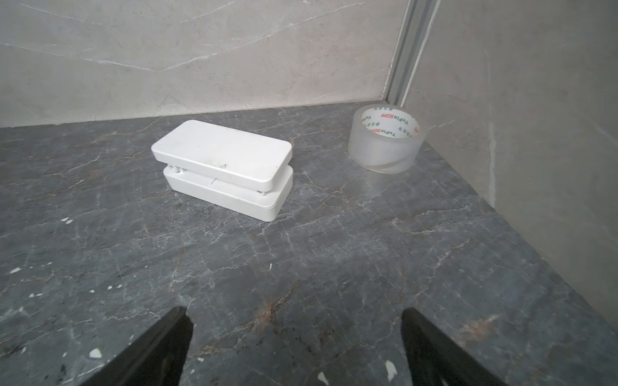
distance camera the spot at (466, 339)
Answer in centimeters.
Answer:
16.4 centimeters
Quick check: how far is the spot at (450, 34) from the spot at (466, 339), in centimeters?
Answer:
39.4 centimeters
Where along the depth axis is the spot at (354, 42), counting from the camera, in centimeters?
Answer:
39.3 centimeters
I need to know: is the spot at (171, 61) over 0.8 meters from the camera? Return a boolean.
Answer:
False
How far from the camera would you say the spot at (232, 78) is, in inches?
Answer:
15.6 inches
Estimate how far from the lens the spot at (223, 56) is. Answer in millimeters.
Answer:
371 millimeters
